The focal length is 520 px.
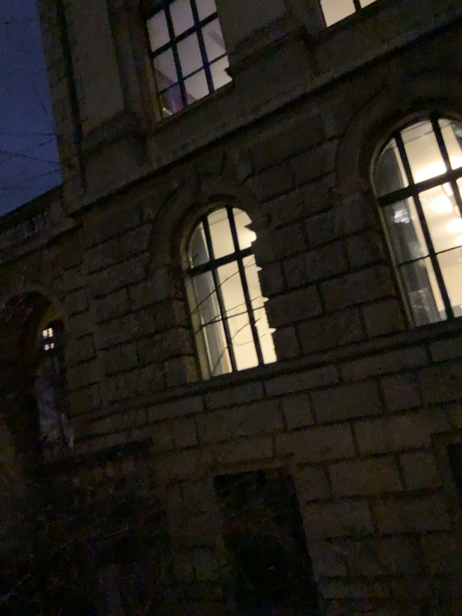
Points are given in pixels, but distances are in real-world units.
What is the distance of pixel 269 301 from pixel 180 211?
28 centimetres

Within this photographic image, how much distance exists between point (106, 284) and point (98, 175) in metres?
0.31

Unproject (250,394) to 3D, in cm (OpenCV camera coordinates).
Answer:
(5, 23, 127)

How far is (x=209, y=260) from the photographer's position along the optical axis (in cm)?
110

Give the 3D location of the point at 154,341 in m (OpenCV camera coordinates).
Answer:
(-0.18, 0.10, 1.23)

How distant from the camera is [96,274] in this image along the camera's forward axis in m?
1.34

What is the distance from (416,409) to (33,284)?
41.0 inches

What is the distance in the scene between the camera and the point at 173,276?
112 cm

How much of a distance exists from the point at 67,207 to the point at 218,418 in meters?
0.81

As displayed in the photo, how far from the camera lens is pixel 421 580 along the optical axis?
168 cm

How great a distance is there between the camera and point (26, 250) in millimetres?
1268

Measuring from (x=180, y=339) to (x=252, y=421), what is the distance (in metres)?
0.38

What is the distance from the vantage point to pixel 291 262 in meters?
1.07

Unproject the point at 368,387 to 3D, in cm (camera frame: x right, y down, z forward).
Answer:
(25, 16, 93)

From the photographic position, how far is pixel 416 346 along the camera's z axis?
2.39 feet

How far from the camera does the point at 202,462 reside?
153 cm

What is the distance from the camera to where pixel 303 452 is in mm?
1350
